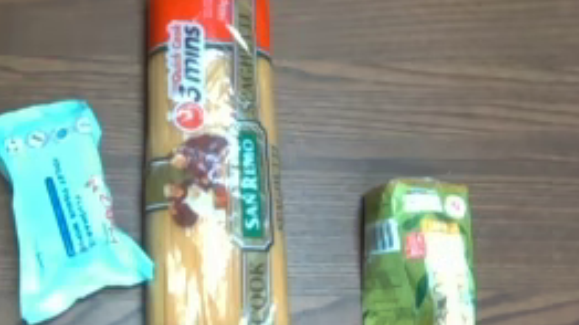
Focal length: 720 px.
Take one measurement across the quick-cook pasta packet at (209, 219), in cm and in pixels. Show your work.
Real size ≈ 8.1 cm
Opposite edges: (147, 220), (281, 219)
Apparent size = √((281 − 147)² + (220 − 219)²) = 134 px
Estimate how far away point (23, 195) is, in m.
0.41
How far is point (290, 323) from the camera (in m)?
0.41
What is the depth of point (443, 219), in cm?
42.6
